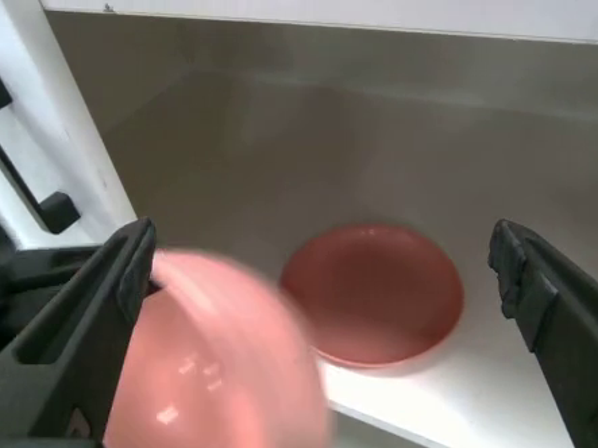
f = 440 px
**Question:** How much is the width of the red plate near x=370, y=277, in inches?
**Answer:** 5.4 in.

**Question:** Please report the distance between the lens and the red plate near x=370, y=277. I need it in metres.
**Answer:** 0.394 m.

